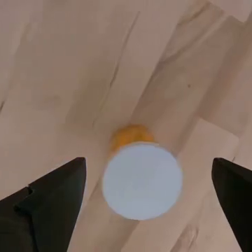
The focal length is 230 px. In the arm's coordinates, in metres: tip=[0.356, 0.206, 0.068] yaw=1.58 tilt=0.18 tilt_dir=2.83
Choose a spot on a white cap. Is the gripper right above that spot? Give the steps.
White cap: pixel (140, 180)
Where the gripper would land: (150, 159)
Gap right in the picture ≈ -0.005 m
Gap up in the picture ≈ -0.012 m
Picture right, in the arm's axes = (cos(yaw), sin(yaw)) = (cos(1.58), sin(1.58)) = (-0.009, 1.000)
Picture up, in the arm's axes = (-sin(yaw), cos(yaw)) = (-1.000, -0.009)
Move = gap right · picture right + gap up · picture up = -0.005 · (-0.009, 1.000) + (-0.012) · (-1.000, -0.009) = (0.012, -0.005) m
Goal = tip + move = (0.356, 0.206) + (0.012, -0.005) = (0.368, 0.201) m
Distance to move = √(0.012² + (-0.005)²) = 0.013 m
Lined up (within 0.02 m)? 0.013 < 0.02, so yes
